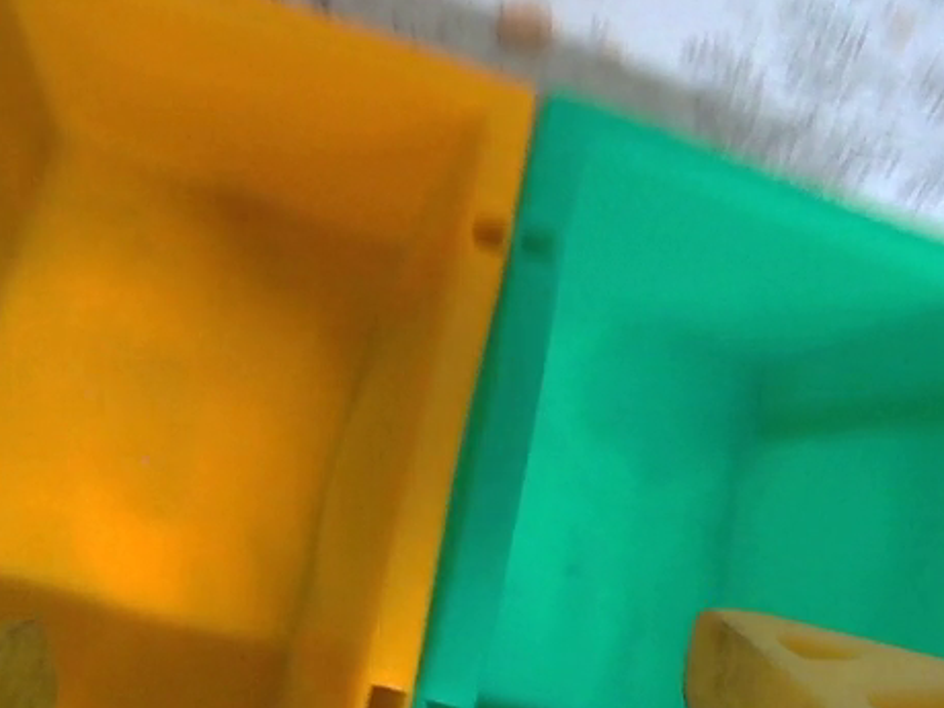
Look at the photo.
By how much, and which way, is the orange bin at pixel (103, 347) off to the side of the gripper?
Left by 6.9 cm
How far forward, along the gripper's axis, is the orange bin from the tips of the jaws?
12.2 cm
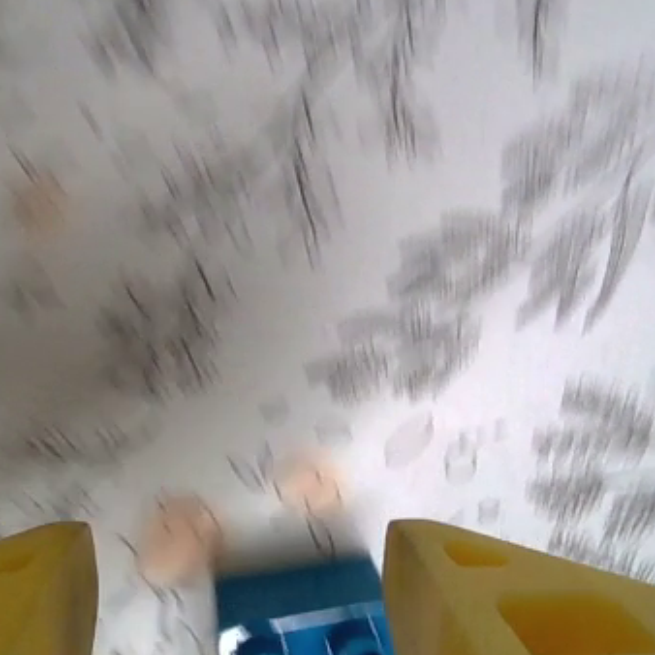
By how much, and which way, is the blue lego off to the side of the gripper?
Right by 1.2 cm
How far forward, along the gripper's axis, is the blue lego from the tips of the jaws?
2.2 cm
